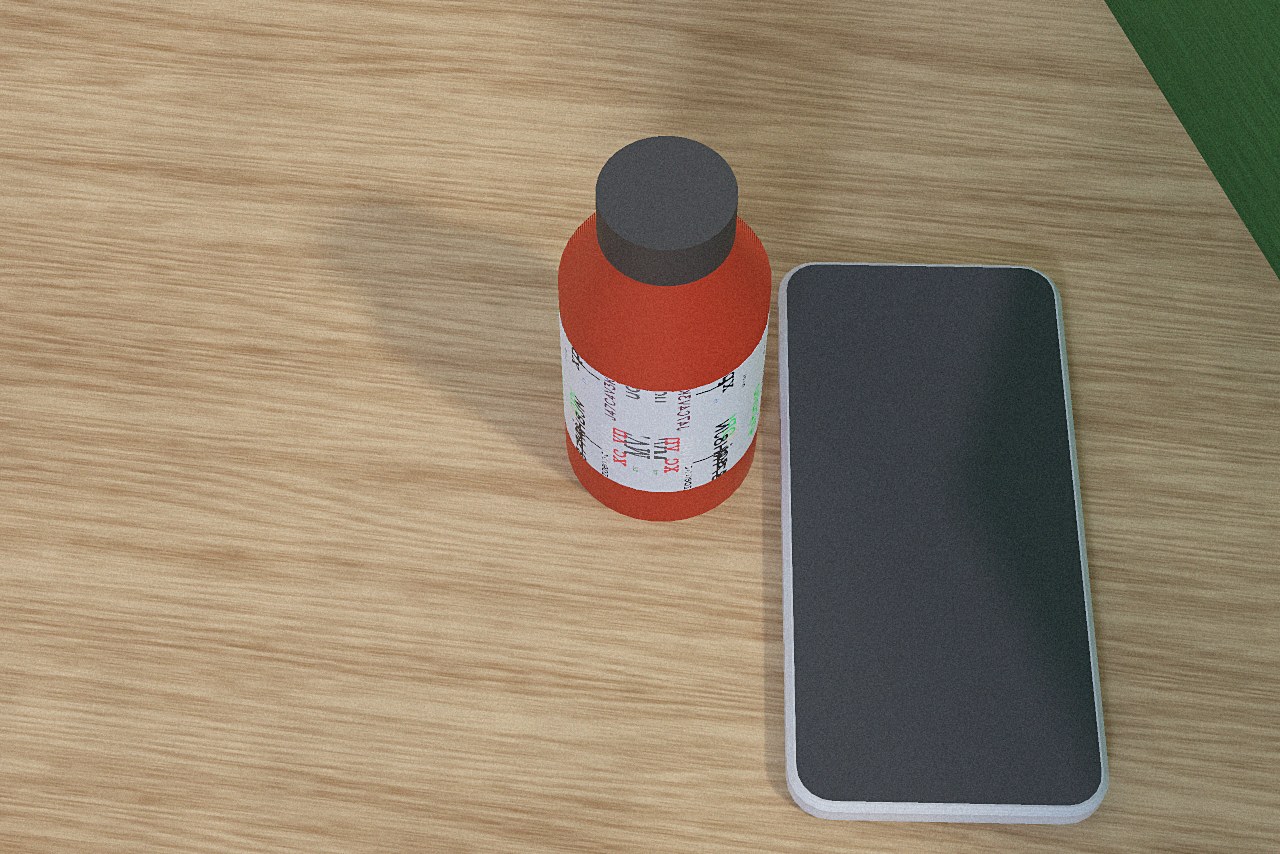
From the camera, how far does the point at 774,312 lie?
0.55 meters

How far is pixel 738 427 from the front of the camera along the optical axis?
0.49 m

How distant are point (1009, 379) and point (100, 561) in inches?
8.98

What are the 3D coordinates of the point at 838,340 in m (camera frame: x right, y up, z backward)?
(0.050, 0.022, -0.535)

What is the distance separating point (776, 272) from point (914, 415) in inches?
2.33

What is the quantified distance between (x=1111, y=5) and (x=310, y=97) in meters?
0.23

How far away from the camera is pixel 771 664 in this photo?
49.7cm

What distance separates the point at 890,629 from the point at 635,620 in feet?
0.20

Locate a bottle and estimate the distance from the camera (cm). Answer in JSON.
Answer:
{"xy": [663, 333], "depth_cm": 45.2}

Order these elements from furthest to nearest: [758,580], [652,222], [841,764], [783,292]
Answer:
[783,292] → [758,580] → [841,764] → [652,222]

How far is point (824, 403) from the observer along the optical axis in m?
0.53

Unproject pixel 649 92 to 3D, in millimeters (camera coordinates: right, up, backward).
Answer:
(3, 93, -587)

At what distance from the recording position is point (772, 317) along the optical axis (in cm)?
54.8

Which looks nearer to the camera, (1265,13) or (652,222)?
(652,222)

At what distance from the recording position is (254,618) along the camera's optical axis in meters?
0.50

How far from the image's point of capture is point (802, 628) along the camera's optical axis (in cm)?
49.3

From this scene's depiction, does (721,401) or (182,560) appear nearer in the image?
(721,401)

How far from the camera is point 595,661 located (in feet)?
1.63
